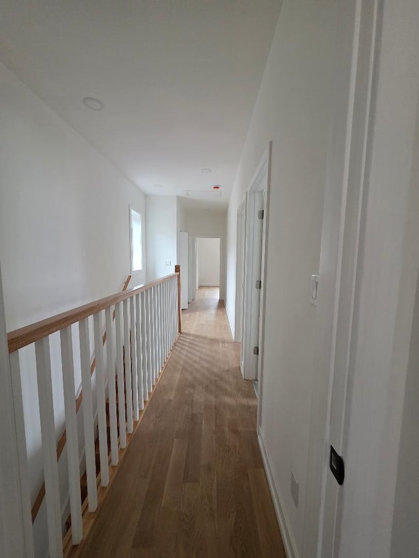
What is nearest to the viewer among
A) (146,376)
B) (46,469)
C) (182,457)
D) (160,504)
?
(46,469)

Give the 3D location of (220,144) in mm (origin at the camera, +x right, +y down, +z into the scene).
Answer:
(131, -1626, 2791)

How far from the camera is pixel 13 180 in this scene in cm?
176

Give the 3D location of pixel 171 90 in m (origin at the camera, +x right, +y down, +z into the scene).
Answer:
(-0.31, -1.54, 1.88)

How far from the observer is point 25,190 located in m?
1.88

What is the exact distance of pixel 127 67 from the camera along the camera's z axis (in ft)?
5.39

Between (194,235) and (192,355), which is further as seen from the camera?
(194,235)

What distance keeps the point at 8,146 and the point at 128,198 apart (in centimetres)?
261

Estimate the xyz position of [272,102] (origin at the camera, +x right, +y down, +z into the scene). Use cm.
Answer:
(39, -109, 142)

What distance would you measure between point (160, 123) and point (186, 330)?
306 centimetres

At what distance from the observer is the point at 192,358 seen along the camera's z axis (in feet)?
9.72

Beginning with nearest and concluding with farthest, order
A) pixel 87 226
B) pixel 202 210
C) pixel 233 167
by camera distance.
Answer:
pixel 87 226 → pixel 233 167 → pixel 202 210

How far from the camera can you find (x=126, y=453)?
5.00 feet

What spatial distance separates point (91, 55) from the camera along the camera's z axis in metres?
1.55

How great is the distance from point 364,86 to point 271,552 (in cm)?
167

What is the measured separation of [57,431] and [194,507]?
1785mm

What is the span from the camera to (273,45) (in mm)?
1410

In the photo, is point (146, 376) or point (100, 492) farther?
point (146, 376)

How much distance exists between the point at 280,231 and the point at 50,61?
199 centimetres

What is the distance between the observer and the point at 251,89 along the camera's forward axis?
1.86 m

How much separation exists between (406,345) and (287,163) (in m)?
1.06

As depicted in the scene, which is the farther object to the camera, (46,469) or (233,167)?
(233,167)

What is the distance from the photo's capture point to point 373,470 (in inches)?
13.9
